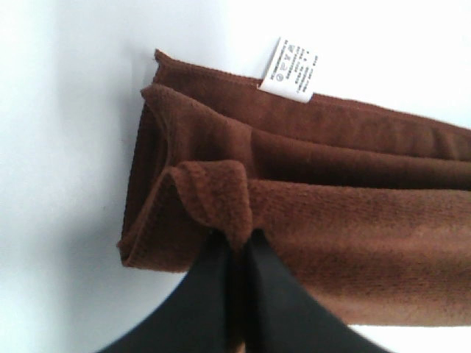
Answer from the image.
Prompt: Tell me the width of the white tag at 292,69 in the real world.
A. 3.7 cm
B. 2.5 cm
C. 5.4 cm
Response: B.

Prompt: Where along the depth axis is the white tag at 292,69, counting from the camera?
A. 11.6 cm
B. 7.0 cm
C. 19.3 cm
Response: C.

